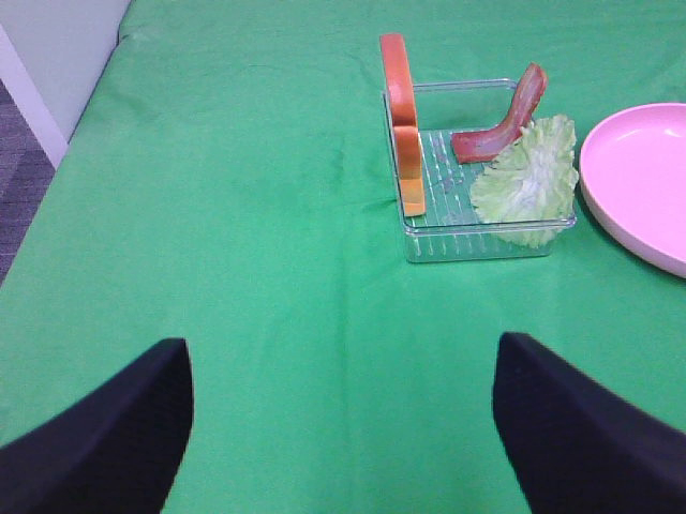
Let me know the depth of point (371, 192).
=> Depth: 49.9cm.
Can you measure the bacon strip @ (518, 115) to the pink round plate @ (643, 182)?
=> Somewhere around 12.7cm.
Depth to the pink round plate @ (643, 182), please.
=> About 48.6cm.
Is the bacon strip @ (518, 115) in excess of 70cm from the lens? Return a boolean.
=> False
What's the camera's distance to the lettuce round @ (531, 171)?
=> It's 46.6cm away.
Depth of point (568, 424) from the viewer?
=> 8.8cm.
